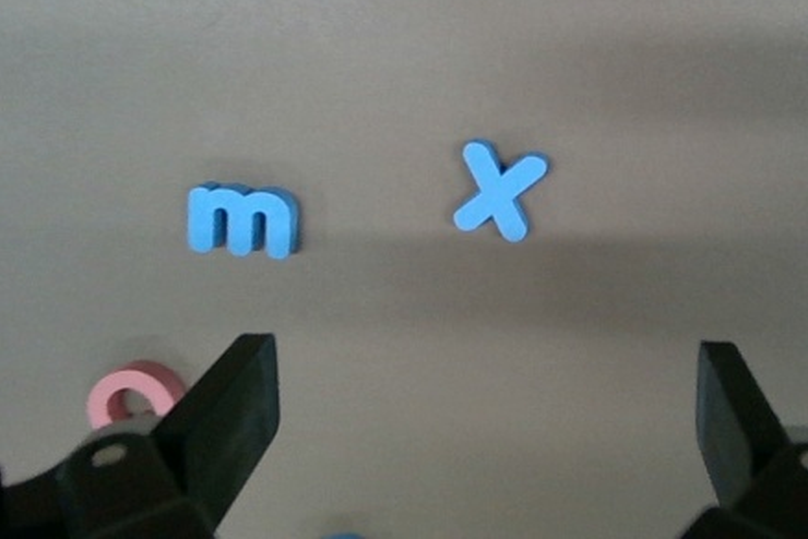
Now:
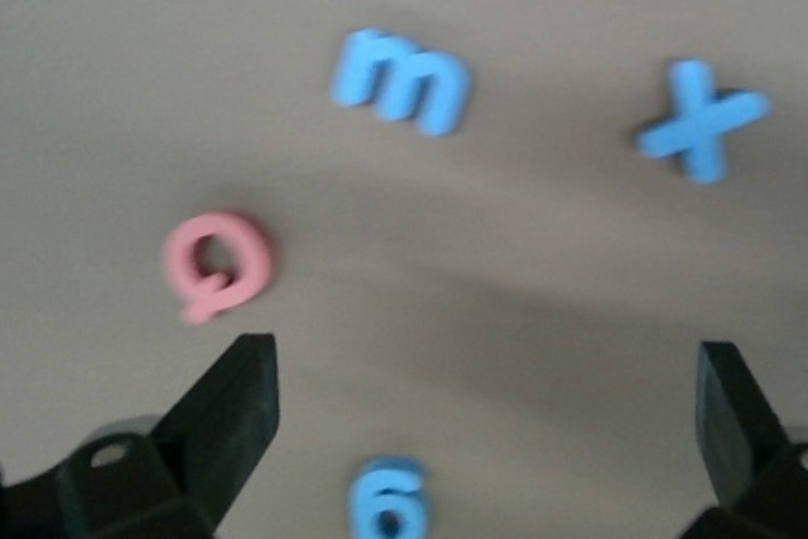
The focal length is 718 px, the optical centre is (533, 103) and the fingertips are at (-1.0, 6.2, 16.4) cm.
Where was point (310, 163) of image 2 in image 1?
[190, 307]
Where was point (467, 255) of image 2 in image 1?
[341, 350]
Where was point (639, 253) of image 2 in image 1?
[483, 311]
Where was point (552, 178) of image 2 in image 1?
[392, 267]
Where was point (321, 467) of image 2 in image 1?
out of view
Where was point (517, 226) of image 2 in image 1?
[375, 314]
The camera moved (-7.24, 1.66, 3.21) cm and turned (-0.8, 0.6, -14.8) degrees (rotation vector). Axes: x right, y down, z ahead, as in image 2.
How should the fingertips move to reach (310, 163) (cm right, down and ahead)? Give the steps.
Match in image 1: (190, 307)
Lens distortion: small
With the camera's turn undone = (190, 307) rotated by (0.8, -0.6, 14.8) degrees = (142, 202)
Shift in x = 142 - 310 = -168 px
Pixels from centre = 142 - 533 = -391 px
Depth = (focal length × move right - pixels from centre × move ahead) / shift = (718 × (-7.24) - (-391) × 3.21) / (-168) = (-5198.32 - (-1255.11)) / (-168) = -3943.21 / (-168) = 23.5 cm
Right of the camera = (x - centre x) × depth / focal length = (310 - 533) × 23.5 / 718 = -7.3 cm
Down from the camera = (y - centre y) × depth / focal length = (163 - 103) × 23.5 / 718 = 2.0 cm
From the fingertips = (right, down, depth) - fingertips = (-7.3, 2.0, 23.5) - (-1.0, 6.2, 16.4) = (-6.3, -4.2, 7.1) cm
Between the fingers? no
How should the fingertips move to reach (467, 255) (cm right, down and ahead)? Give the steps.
Match in image 1: (341, 350)
Lens distortion: small
With the camera's turn undone = (341, 350) rotated by (0.8, -0.6, 14.8) degrees = (278, 282)
Shift in x = 278 - 467 = -189 px
Pixels from centre = 278 - 533 = -255 px
Depth = (focal length × move right - pixels from centre × move ahead) / shift = (718 × (-7.24) - (-255) × 3.21) / (-189) = (-5198.32 - (-818.55)) / (-189) = -4379.77 / (-189) = 23.2 cm
Right of the camera = (x - centre x) × depth / focal length = (467 - 533) × 23.2 / 718 = -2.1 cm
Down from the camera = (y - centre y) × depth / focal length = (255 - 103) × 23.2 / 718 = 4.9 cm
From the fingertips = (right, down, depth) - fingertips = (-2.1, 4.9, 23.2) - (-1.0, 6.2, 16.4) = (-1.1, -1.3, 6.8) cm
Between the fingers? no
